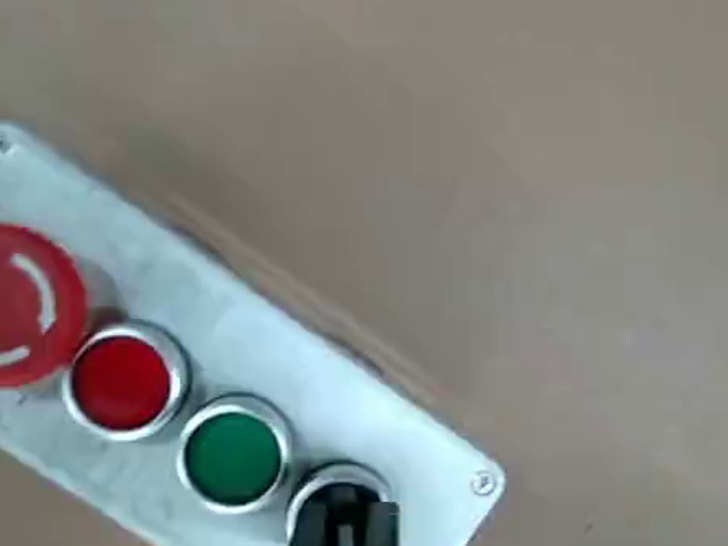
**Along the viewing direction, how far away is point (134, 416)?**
15.7 centimetres from the camera.

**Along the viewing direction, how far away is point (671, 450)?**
24.1 centimetres from the camera.

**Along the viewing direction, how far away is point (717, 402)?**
24.1 centimetres from the camera.

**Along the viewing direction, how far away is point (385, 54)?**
23.4 centimetres from the camera.

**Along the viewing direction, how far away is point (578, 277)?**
23.8 centimetres from the camera.

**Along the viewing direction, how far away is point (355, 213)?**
23.5 centimetres from the camera.

